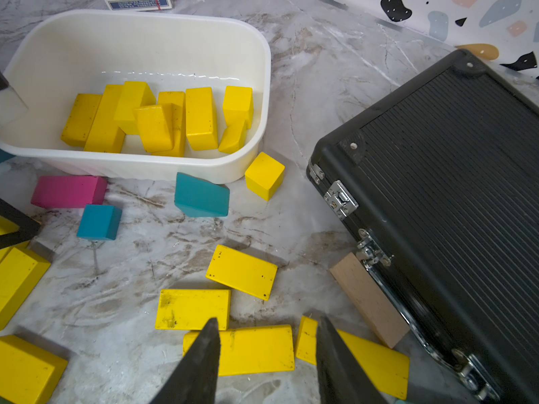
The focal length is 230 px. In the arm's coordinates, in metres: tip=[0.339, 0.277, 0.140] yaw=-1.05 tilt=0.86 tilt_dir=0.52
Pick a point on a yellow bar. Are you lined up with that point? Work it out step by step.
Yellow bar: pixel (258, 350)
Going straight down, the gripper lands at: (269, 316)
Error right in the picture ≈ -0.009 m
Error up in the picture ≈ -0.024 m
Picture right, in the arm's axes = (cos(yaw), sin(yaw)) = (cos(-1.05), sin(-1.05)) = (0.498, -0.867)
Picture up, in the arm's axes = (-sin(yaw), cos(yaw)) = (0.867, 0.498)
Move = error right · picture right + error up · picture up = -0.009 · (0.498, -0.867) + (-0.024) · (0.867, 0.498) = (-0.025, -0.004) m
Goal = tip + move = (0.339, 0.277) + (-0.025, -0.004) = (0.314, 0.273) m
Length of the move = √((-0.025)² + (-0.004)²) = 0.025 m
Lined up (within 0.02 m)? 0.025 ≥ 0.02, so no
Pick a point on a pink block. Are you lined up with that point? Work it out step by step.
Pink block: pixel (69, 191)
Going straight down, the gripper lands at: (269, 316)
Error right in the picture ≈ -0.201 m
Error up in the picture ≈ 0.105 m
Picture right, in the arm's axes = (cos(yaw), sin(yaw)) = (cos(-1.05), sin(-1.05)) = (0.498, -0.867)
Picture up, in the arm's axes = (-sin(yaw), cos(yaw)) = (0.867, 0.498)
Move = error right · picture right + error up · picture up = -0.201 · (0.498, -0.867) + 0.105 · (0.867, 0.498) = (-0.009, 0.227) m
Goal = tip + move = (0.339, 0.277) + (-0.009, 0.227) = (0.330, 0.504) m
Length of the move = √((-0.009)² + 0.227²) = 0.227 m
Lined up (within 0.02 m)? 0.227 ≥ 0.02, so no
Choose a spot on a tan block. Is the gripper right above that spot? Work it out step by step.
Tan block: pixel (366, 297)
Going straight down, the gripper lands at: (269, 316)
Error right in the picture ≈ 0.086 m
Error up in the picture ≈ 0.015 m
Picture right, in the arm's axes = (cos(yaw), sin(yaw)) = (cos(-1.05), sin(-1.05)) = (0.498, -0.867)
Picture up, in the arm's axes = (-sin(yaw), cos(yaw)) = (0.867, 0.498)
Move = error right · picture right + error up · picture up = 0.086 · (0.498, -0.867) + 0.015 · (0.867, 0.498) = (0.056, -0.067) m
Goal = tip + move = (0.339, 0.277) + (0.056, -0.067) = (0.395, 0.210) m
Length of the move = √(0.056² + (-0.067)²) = 0.087 m
Lined up (within 0.02 m)? 0.087 ≥ 0.02, so no
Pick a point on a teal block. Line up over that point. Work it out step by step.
Teal block: pixel (201, 194)
Going straight down, the gripper lands at: (269, 316)
Error right in the picture ≈ -0.066 m
Error up in the picture ≈ 0.100 m
Picture right, in the arm's axes = (cos(yaw), sin(yaw)) = (cos(-1.05), sin(-1.05)) = (0.498, -0.867)
Picture up, in the arm's axes = (-sin(yaw), cos(yaw)) = (0.867, 0.498)
Move = error right · picture right + error up · picture up = -0.066 · (0.498, -0.867) + 0.100 · (0.867, 0.498) = (0.054, 0.107) m
Goal = tip + move = (0.339, 0.277) + (0.054, 0.107) = (0.393, 0.384) m
Length of the move = √(0.054² + 0.107²) = 0.120 m
Lined up to begin with (within 0.02 m)? 0.120 ≥ 0.02, so no
